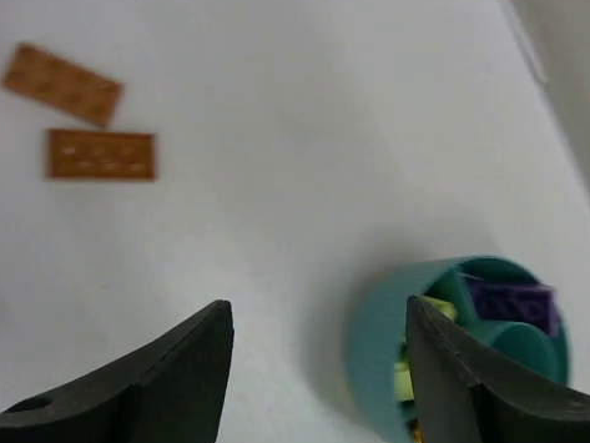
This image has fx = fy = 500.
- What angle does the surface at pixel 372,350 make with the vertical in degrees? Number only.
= 5
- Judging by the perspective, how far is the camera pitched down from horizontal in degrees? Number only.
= 69
